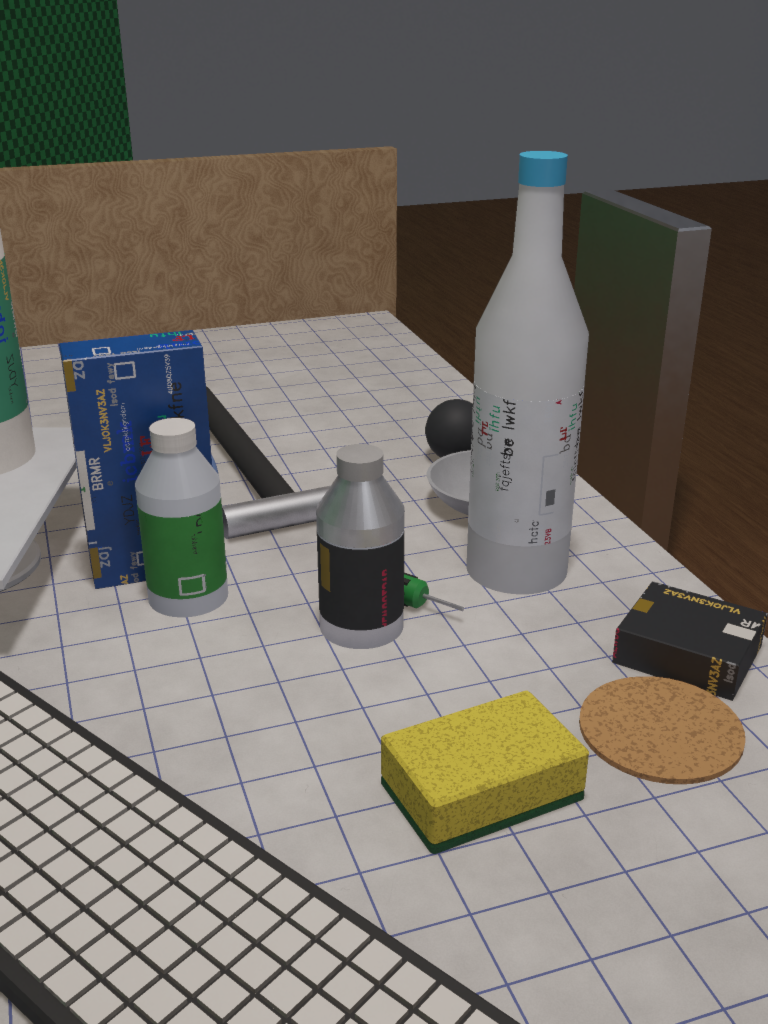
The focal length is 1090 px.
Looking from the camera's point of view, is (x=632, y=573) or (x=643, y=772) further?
(x=632, y=573)

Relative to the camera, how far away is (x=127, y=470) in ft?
2.50

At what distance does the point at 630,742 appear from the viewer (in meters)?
0.64

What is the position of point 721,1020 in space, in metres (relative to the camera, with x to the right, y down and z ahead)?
(0.148, 0.223, 0.477)

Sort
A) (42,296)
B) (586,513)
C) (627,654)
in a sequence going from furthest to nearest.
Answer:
1. (42,296)
2. (586,513)
3. (627,654)

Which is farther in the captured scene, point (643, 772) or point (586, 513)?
point (586, 513)

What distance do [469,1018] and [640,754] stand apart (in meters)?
0.22

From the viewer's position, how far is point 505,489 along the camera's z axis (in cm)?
75.6

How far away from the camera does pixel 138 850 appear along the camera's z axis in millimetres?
544

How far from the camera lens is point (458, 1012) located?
461 mm

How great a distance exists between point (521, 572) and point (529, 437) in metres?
0.10

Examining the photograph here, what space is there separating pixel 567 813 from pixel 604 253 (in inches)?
61.94

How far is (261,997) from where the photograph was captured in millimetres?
470

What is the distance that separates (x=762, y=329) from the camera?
3661mm

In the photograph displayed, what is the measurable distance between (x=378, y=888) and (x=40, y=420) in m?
0.69

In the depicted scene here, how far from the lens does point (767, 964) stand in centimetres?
50.4

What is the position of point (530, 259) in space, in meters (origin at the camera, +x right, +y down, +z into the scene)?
(0.094, -0.163, 0.702)
